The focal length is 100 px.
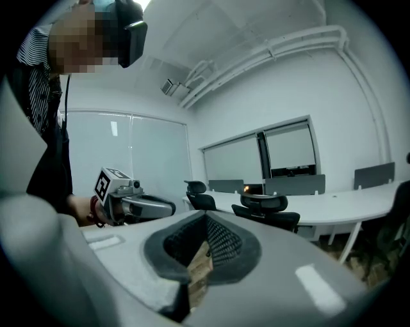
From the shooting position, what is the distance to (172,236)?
0.064 metres

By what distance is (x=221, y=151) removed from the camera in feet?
6.656

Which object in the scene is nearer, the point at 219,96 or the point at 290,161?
the point at 290,161

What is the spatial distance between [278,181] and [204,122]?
189.5cm

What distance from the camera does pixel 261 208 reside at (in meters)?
0.523

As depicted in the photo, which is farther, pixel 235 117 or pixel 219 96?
pixel 219 96

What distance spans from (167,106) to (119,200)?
223.7 centimetres

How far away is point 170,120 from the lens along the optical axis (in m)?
1.861

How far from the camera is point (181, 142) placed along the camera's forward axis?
6.627ft

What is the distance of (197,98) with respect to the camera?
187.8 cm

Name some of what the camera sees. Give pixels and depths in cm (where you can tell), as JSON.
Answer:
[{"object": "black office chair", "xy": [267, 211], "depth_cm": 52.3}, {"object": "white table", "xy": [349, 204]}]

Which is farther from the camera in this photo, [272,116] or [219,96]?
[219,96]

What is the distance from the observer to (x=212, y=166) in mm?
2216

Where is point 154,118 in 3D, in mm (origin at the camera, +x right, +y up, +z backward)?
(-976, 858, -1640)

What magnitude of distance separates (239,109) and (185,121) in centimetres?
122.9

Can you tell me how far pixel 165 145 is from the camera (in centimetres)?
175.2

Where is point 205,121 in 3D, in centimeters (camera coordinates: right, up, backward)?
(0.2, 96.6, -215.1)

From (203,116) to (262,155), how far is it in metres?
1.595
